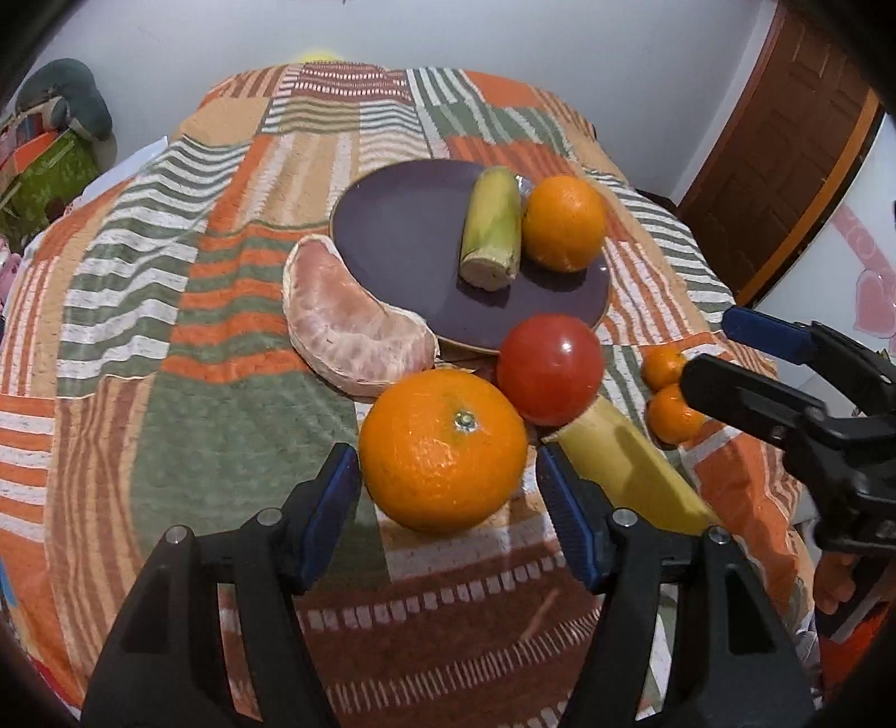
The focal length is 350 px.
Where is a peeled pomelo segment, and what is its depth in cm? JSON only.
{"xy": [362, 342], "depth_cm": 14.6}
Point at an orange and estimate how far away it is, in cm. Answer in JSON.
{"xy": [443, 446], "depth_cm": 10.7}
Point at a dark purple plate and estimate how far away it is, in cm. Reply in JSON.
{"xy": [396, 225], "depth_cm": 21.9}
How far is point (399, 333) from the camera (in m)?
0.151
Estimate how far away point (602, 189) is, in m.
0.346
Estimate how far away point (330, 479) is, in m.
0.090
